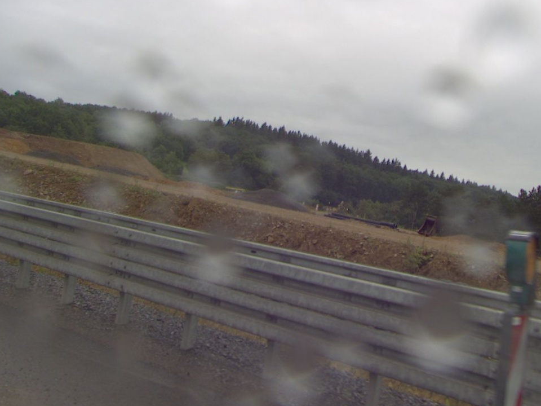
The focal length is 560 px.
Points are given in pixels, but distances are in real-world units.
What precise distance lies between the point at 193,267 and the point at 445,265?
7915 millimetres

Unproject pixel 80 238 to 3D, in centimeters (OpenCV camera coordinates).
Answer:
(-205, 37, 634)

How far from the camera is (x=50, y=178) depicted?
2143cm

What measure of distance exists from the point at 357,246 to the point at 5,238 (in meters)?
8.12

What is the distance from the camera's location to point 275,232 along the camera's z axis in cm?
1483

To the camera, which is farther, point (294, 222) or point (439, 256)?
point (294, 222)

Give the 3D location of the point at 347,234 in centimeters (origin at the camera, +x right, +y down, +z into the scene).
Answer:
(198, 76, 1396)

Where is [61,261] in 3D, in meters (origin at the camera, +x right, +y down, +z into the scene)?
(-2.34, 0.64, 6.61)

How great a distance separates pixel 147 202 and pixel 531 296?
11.7 metres

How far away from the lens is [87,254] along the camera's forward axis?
6234mm

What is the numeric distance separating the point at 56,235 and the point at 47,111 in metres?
7.90

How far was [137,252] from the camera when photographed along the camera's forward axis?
227 inches

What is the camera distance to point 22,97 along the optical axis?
13.4 meters

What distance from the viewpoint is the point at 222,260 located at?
504cm

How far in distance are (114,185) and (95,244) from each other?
1410cm

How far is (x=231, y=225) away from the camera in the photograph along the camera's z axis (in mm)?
15794

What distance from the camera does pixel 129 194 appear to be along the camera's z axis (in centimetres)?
1864

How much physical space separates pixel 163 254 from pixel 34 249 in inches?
87.9

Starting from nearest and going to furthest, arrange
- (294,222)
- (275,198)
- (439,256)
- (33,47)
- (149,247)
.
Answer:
(149,247) → (439,256) → (33,47) → (294,222) → (275,198)

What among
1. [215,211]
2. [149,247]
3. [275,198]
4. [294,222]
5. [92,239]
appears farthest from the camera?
[275,198]

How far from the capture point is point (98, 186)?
65.8 ft

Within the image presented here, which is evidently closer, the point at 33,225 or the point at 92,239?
the point at 92,239

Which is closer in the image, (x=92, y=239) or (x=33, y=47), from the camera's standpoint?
(x=92, y=239)
